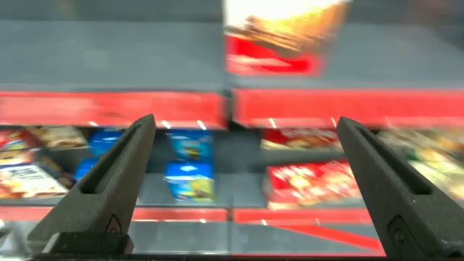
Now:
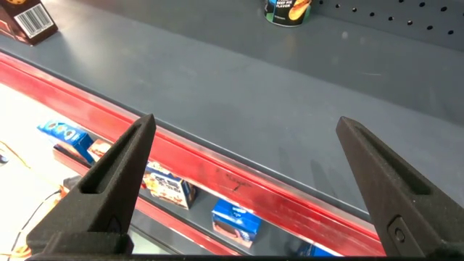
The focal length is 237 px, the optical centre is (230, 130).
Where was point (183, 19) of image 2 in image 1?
out of view
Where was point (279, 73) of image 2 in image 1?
[74, 17]
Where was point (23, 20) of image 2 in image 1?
out of view
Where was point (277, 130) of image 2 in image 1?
[69, 50]
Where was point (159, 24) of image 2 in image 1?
out of view
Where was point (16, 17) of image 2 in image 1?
out of view
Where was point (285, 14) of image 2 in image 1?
out of view
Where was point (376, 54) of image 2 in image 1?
out of view
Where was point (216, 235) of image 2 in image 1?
hidden
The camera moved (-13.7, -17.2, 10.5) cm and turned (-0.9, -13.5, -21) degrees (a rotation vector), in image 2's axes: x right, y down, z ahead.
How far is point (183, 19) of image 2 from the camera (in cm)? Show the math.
Match in image 1: out of view, so can't triangulate
Depth ≈ 36.2 cm
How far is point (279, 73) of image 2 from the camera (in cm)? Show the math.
Match in image 1: (74, 17)
Lens distortion: small
With the camera's turn undone = (74, 17) rotated by (0.9, 13.5, 21) degrees = (187, -12)
Parallax in x = 187 − 279 = -92 px
Pixels from centre = 187 − 230 = -43 px
Depth = (focal length × move right − pixels from centre × move ahead) / parallax = (237 × (-13.7) − (-43) × 10.5) / (-92) = (-3246.9 − (-451.5)) / (-92) = -2795.4 / (-92) = 30.4 cm
